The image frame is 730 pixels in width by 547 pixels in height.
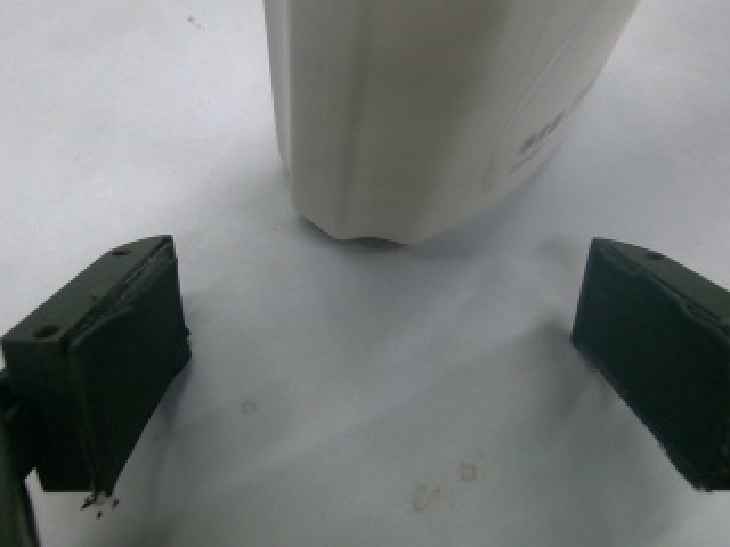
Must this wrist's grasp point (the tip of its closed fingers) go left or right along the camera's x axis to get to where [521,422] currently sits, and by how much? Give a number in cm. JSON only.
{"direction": "right", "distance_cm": 2.4}

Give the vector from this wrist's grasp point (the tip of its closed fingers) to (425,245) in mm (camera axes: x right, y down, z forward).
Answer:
(8, -9, 2)

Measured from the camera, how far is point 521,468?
9.5 centimetres

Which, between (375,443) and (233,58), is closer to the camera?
(375,443)

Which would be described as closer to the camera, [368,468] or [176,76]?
[368,468]

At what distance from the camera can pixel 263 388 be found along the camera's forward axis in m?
0.10

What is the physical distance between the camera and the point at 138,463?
9.1 centimetres

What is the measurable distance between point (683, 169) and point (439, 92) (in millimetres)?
91

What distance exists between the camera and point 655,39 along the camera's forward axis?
14.9 centimetres

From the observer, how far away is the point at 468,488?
9.2 cm

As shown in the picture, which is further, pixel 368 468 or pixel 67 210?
pixel 67 210

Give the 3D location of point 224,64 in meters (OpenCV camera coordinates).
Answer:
(-0.039, -0.058, 0.137)

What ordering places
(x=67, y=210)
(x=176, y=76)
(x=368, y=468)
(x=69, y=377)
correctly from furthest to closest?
1. (x=176, y=76)
2. (x=67, y=210)
3. (x=368, y=468)
4. (x=69, y=377)

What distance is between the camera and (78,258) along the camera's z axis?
0.11 metres

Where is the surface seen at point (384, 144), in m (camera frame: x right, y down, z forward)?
(0.003, -0.021, 0.081)

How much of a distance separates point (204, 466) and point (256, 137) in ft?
0.26

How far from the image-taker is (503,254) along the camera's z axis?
11.5 cm

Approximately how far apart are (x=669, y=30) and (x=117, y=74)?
0.531 ft

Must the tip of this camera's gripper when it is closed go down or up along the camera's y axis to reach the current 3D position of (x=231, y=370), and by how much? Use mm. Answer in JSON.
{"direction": "down", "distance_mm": 18}

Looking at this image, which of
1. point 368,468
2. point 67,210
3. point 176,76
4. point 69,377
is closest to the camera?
point 69,377

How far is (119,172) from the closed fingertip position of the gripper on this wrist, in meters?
0.07

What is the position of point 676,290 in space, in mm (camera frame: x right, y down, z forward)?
(44, 2, 71)

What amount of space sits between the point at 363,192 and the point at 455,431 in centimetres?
4.9

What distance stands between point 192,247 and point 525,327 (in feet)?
0.25

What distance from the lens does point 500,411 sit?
9.9cm

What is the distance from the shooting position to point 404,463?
0.09 m
